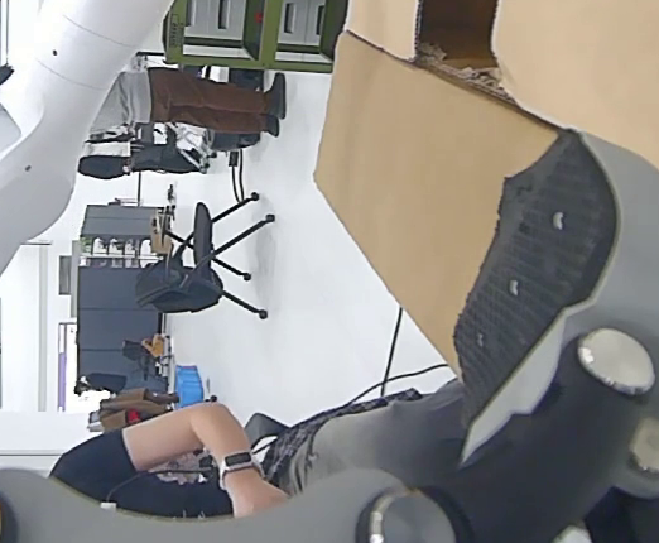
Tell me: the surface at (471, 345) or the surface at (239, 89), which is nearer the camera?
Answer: The nearer one is the surface at (471, 345).
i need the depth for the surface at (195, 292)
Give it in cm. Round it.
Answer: Somewhere near 361 centimeters.
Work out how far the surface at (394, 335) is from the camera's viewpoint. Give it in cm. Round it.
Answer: The depth is 215 centimeters.
